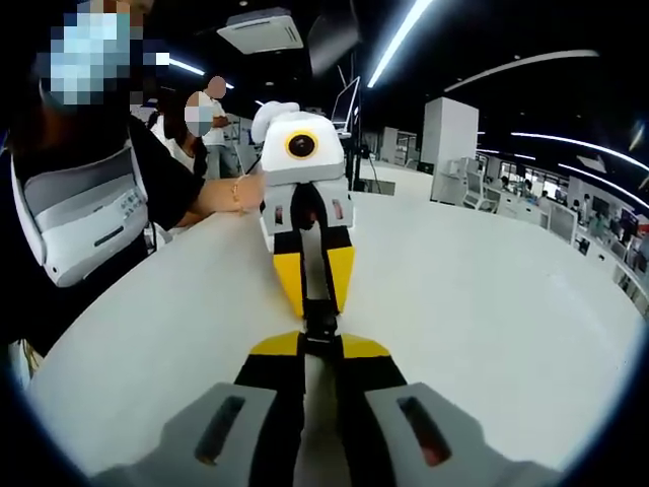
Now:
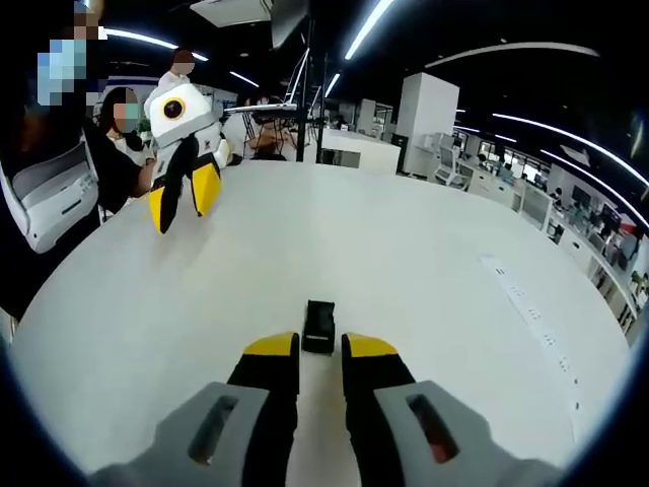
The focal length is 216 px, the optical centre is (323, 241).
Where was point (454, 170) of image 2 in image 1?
[482, 196]
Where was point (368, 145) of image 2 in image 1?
[400, 174]
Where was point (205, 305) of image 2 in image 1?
hidden
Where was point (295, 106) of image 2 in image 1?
[350, 134]
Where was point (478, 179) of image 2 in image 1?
[505, 202]
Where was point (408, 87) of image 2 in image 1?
[430, 113]
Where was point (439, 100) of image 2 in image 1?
[461, 124]
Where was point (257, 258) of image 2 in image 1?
[404, 302]
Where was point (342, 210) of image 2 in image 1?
[440, 246]
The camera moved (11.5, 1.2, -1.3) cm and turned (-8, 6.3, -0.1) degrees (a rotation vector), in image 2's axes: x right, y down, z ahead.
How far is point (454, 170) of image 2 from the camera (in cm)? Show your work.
Match in image 1: (482, 196)
Lens distortion: too large to triangulate
Depth by eye ≈ 257.3 cm
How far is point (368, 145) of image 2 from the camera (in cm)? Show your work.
Match in image 1: (400, 174)
Lens distortion: too large to triangulate
Depth by eye ≈ 183.5 cm
